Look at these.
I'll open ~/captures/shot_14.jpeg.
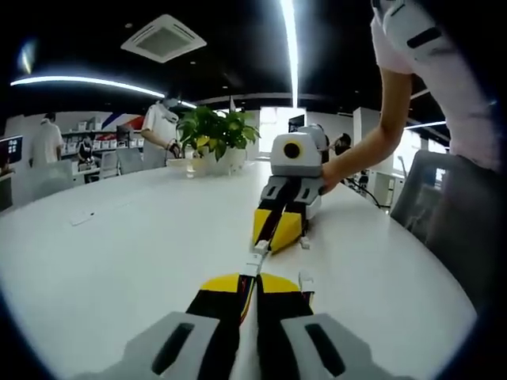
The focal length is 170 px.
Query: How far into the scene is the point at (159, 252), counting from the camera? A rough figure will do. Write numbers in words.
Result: One hundred fifty-six millimetres.
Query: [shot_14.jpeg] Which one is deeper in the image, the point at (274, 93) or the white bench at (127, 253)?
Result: The point at (274, 93).
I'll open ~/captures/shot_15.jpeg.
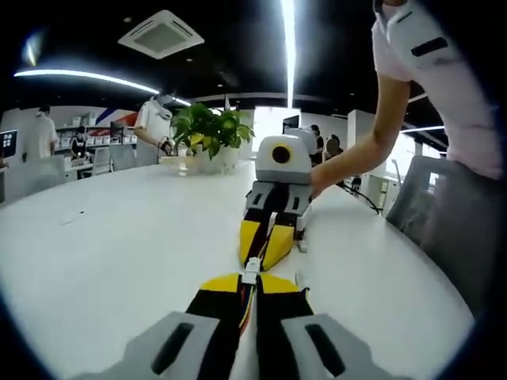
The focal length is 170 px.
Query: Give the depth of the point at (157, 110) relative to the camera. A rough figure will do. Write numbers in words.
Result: One thousand one hundred eighty-seven millimetres.
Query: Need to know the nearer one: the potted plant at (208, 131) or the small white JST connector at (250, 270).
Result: The small white JST connector.
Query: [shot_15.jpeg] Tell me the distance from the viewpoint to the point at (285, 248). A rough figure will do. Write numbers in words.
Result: One hundred fifty-six millimetres.
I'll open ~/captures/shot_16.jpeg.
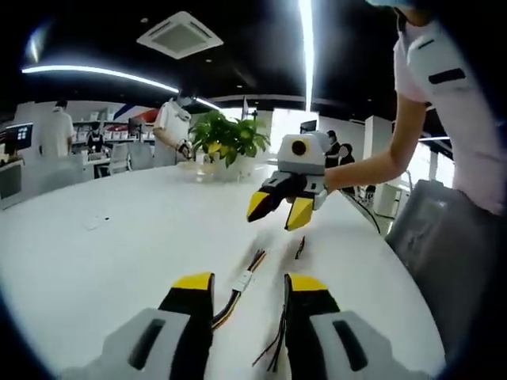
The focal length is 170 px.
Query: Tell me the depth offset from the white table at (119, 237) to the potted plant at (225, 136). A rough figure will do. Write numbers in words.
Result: Four hundred fifty-four millimetres.
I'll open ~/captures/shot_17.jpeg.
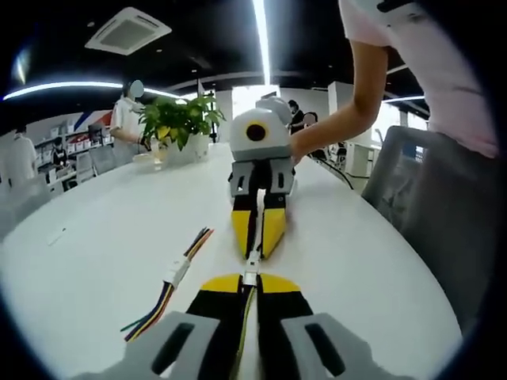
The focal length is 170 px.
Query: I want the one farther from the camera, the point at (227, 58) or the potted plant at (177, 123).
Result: The point at (227, 58).
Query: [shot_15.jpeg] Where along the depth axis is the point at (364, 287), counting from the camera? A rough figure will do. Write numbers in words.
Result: One hundred eleven millimetres.
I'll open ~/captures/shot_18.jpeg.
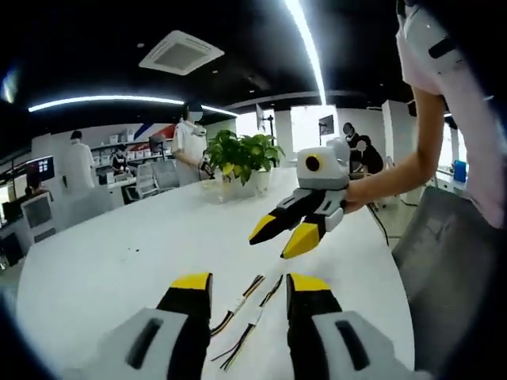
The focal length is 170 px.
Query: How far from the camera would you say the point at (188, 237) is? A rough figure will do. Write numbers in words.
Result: Four hundred forty millimetres.
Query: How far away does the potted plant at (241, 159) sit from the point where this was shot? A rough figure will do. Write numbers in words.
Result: Seven hundred twenty-six millimetres.
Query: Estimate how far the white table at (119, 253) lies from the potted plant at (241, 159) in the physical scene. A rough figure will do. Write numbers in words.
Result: Six hundred millimetres.
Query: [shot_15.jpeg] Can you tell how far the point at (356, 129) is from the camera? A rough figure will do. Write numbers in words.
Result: Three thousand nine hundred seventy-one millimetres.
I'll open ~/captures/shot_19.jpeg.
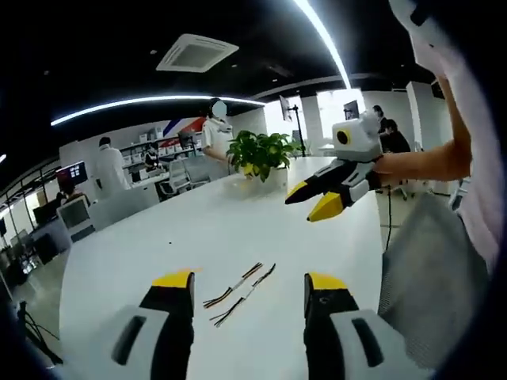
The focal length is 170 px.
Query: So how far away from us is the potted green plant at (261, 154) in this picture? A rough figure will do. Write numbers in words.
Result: Seven hundred ninety-one millimetres.
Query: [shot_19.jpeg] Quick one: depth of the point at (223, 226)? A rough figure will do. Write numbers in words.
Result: Five hundred eighty-four millimetres.
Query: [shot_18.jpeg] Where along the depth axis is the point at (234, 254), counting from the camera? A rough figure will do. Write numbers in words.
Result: Three hundred fifty-four millimetres.
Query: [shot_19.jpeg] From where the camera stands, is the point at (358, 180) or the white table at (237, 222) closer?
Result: The point at (358, 180).
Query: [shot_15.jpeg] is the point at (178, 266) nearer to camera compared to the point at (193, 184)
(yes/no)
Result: Yes.
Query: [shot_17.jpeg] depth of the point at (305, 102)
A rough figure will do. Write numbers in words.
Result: Four thousand eight hundred sixty-four millimetres.
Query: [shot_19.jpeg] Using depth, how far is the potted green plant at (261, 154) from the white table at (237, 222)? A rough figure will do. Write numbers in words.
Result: Three hundred sixty-two millimetres.
